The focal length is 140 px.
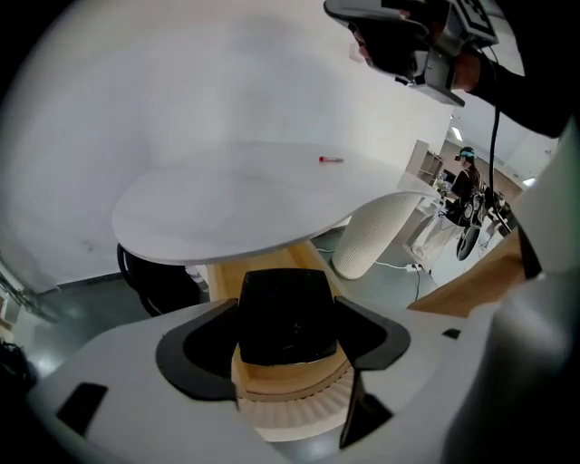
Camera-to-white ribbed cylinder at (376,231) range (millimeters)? 616
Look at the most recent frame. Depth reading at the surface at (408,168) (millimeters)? 1041
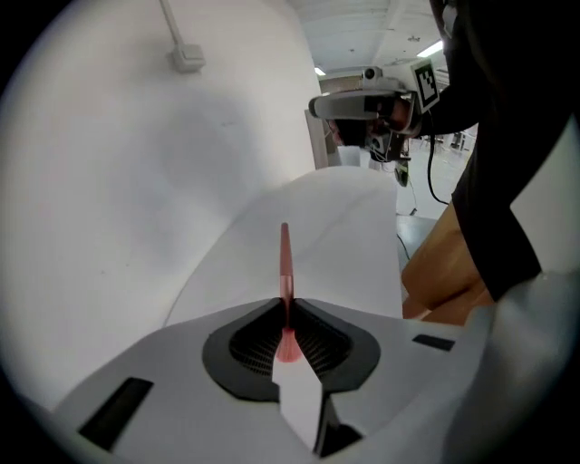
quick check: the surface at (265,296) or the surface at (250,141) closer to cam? surface at (265,296)
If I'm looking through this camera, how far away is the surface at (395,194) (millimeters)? 408
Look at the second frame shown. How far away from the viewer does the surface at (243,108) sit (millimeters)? 447
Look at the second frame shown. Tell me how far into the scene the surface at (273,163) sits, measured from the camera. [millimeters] 710
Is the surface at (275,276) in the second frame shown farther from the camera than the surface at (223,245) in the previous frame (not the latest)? Yep.
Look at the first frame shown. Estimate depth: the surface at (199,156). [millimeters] 373
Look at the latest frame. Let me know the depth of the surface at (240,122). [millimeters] 449
